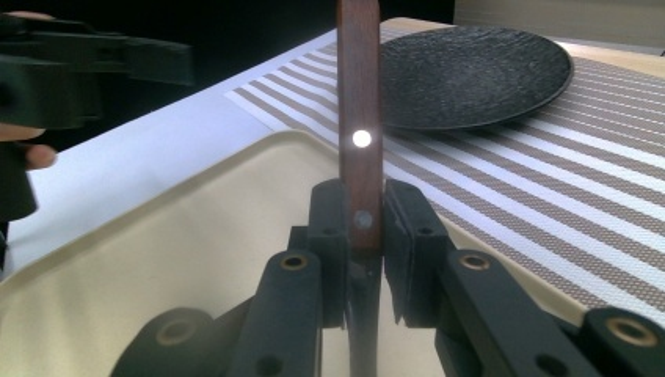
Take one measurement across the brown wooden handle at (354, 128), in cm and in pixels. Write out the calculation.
True size ~ 1.2 cm
Endpoints: (338, 129), (379, 128)
Size in pixels = sqrt((379 - 338)**2 + (129 - 128)**2) = 41 px
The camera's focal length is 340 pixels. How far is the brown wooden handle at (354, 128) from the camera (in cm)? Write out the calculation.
Distance = focal length * true size / size in pixels = 340 * 1.2 / 41 = 10.0 cm
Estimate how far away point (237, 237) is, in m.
0.240
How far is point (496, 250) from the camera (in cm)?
17.7
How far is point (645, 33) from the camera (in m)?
1.055
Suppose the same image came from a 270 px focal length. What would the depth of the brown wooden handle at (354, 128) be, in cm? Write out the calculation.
Distance = focal length * true size / size in pixels = 270 * 1.2 / 41 = 7.9 cm
